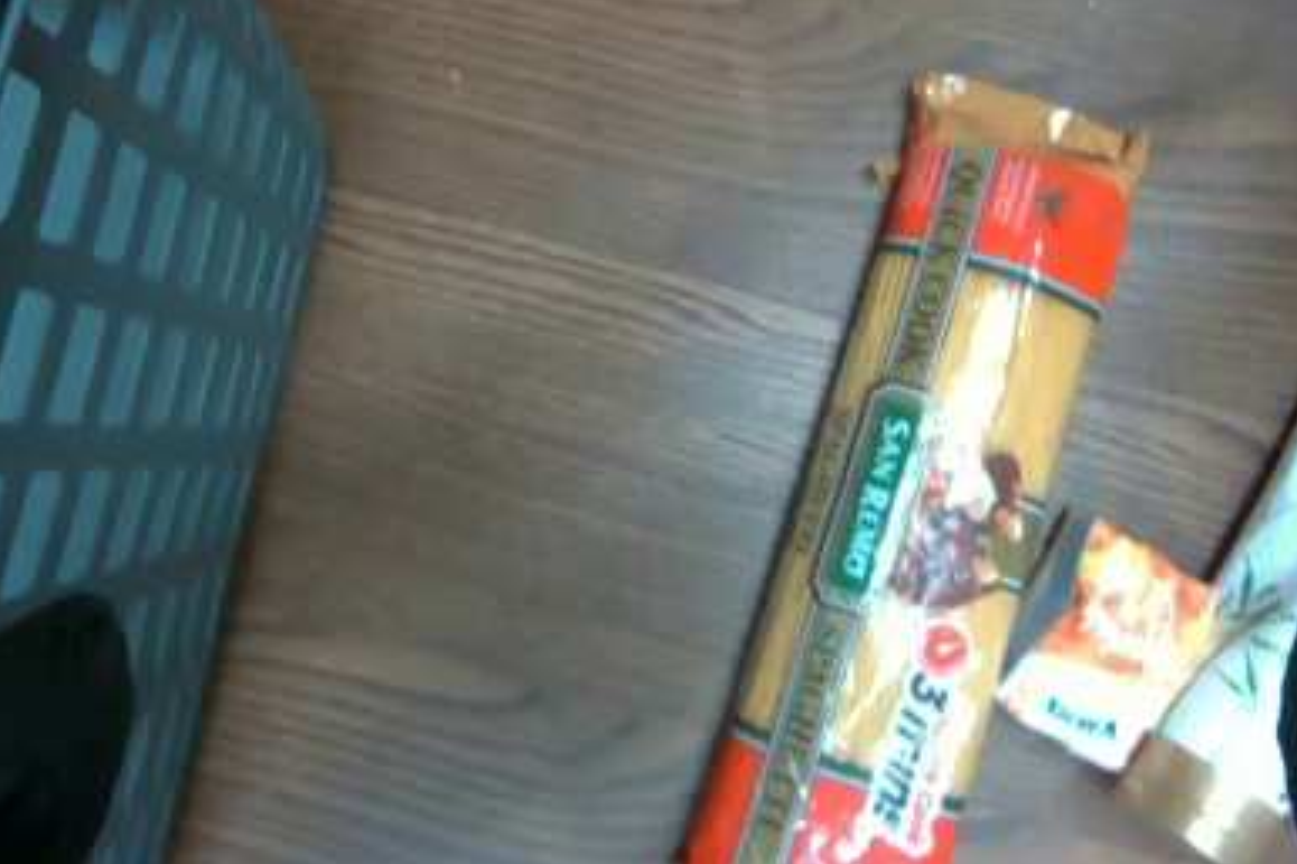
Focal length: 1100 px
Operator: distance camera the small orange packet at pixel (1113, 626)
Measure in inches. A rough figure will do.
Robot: 15 inches
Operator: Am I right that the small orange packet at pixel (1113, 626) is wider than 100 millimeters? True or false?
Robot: false
